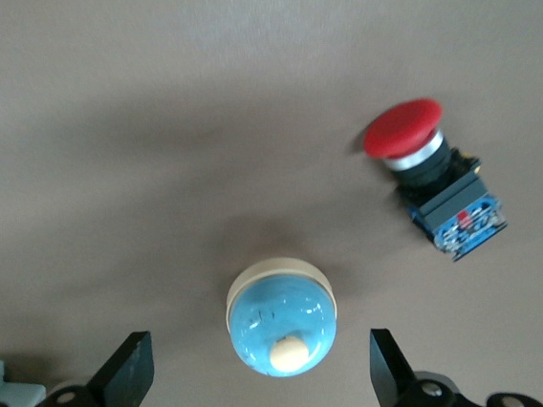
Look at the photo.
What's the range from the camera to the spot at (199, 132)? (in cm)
It's roughly 18.2 centimeters from the lens.
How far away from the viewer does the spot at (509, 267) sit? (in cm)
It's about 22.1 centimeters away.
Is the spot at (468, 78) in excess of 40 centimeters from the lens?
No
